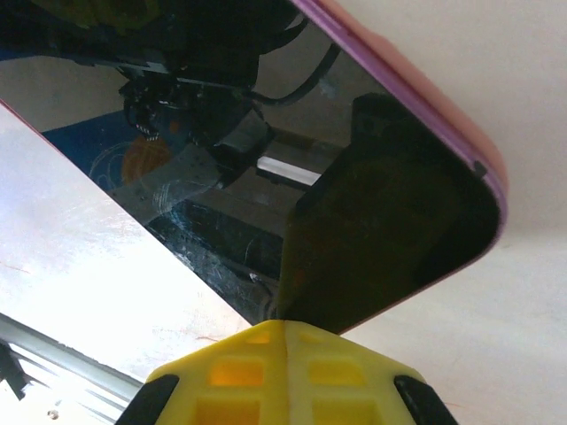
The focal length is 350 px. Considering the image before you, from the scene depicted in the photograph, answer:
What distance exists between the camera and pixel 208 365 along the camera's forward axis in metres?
0.069

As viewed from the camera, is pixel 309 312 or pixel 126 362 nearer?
pixel 309 312

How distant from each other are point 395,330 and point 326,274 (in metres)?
0.029

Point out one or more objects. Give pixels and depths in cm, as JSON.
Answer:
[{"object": "dark phone", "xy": [266, 168], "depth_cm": 7.7}]

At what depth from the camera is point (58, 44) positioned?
0.081 metres

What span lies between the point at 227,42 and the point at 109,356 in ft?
0.575

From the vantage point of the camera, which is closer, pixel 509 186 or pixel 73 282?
pixel 509 186

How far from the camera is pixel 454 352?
0.092 m

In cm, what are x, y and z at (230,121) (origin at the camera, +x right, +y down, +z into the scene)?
(-1.1, -1.9, 7.4)

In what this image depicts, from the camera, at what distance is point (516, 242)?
71 mm

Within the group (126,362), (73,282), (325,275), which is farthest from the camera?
(126,362)

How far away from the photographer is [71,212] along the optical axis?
0.121 m

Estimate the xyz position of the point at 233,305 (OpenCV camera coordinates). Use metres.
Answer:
(-0.015, 0.029, 0.108)

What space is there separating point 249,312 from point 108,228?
0.056 m

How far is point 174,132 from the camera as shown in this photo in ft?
0.268

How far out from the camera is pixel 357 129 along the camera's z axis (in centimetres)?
6.5

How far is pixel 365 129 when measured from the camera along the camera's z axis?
0.212 ft
